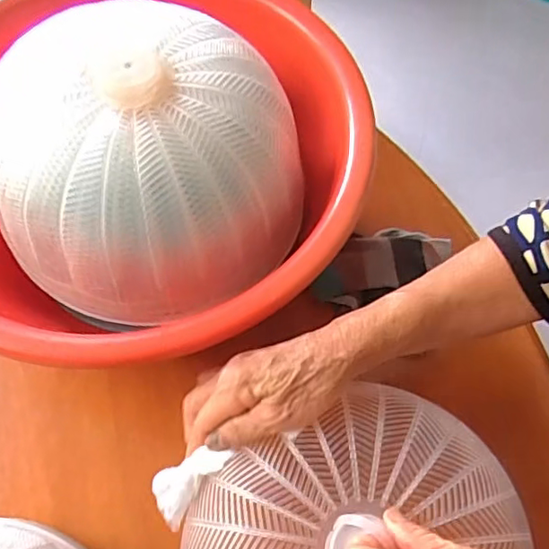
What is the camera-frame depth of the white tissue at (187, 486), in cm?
37.7
